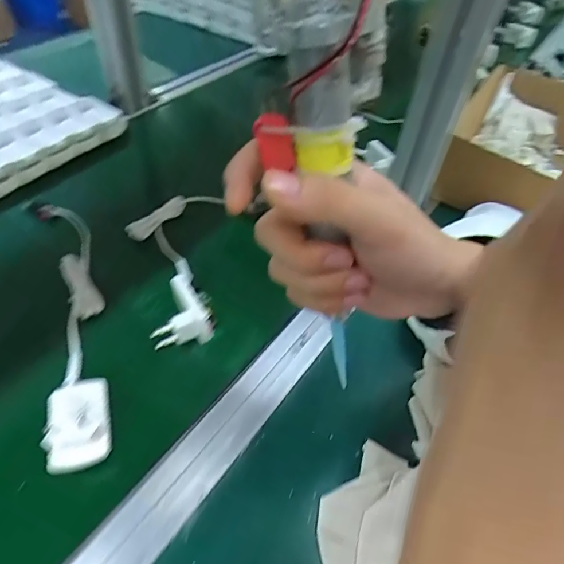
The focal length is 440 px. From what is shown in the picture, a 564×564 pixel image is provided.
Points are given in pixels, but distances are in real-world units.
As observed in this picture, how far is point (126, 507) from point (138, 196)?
483 millimetres

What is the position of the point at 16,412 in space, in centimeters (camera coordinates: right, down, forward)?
(-28.0, 13.8, 46.1)

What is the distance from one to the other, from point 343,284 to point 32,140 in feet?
1.673

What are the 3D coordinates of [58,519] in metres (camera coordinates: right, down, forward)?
(-0.225, 0.239, 0.440)

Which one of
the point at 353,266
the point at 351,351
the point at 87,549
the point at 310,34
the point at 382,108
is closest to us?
the point at 310,34

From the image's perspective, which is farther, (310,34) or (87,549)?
(87,549)

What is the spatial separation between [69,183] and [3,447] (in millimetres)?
329

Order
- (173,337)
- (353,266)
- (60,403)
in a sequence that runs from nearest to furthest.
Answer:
(353,266) < (60,403) < (173,337)

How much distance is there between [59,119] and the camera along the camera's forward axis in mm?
565

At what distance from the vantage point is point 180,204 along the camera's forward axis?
20.47 inches

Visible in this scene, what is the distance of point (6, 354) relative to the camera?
47.1 cm

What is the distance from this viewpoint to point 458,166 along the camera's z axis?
1.637ft

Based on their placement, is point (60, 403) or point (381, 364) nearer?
point (60, 403)

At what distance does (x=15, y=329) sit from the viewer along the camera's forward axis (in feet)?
1.557

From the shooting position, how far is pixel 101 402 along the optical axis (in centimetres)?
33.0

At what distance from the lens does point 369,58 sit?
18.5 centimetres

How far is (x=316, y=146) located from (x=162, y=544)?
0.916 ft

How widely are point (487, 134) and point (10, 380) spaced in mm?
657

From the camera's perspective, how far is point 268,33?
16.9cm

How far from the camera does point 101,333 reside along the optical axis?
40.4 cm

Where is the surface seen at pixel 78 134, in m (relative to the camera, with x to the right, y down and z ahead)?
(-0.266, -0.193, 0.571)

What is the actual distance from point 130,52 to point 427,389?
1.872 feet
